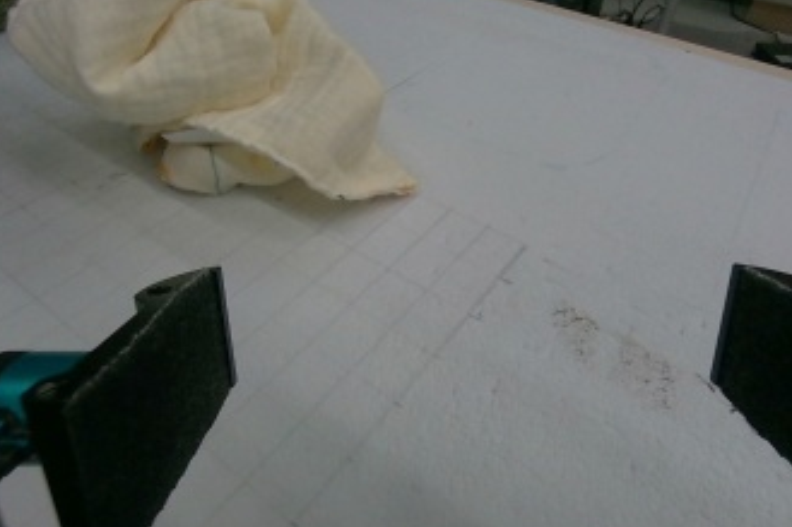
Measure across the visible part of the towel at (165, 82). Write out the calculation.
Actual size ≈ 13.7 cm
Endpoints: (41, 76), (380, 94)
Size in the image = sqrt((380 - 41)^2 + (94 - 76)^2) = 339 px
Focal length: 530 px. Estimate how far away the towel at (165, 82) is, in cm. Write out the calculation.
Distance = focal length * actual size / size in the image = 530 * 13.7 / 339 = 21.4 cm
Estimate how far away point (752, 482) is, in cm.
16.0
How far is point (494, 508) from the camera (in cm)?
15.2
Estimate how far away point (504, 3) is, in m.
0.44
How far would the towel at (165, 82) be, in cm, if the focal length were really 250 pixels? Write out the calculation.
Distance = focal length * actual size / size in the image = 250 * 13.7 / 339 = 10.1 cm
